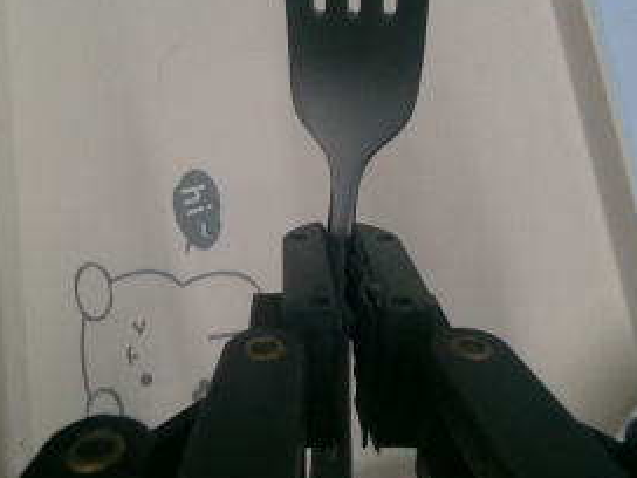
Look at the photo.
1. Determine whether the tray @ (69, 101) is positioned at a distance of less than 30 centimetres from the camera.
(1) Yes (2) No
(1) Yes
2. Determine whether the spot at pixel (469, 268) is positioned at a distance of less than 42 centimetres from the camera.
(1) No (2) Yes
(2) Yes
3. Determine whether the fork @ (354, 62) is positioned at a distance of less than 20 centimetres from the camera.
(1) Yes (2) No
(1) Yes
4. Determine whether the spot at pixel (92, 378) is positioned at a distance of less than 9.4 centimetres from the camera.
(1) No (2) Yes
(1) No
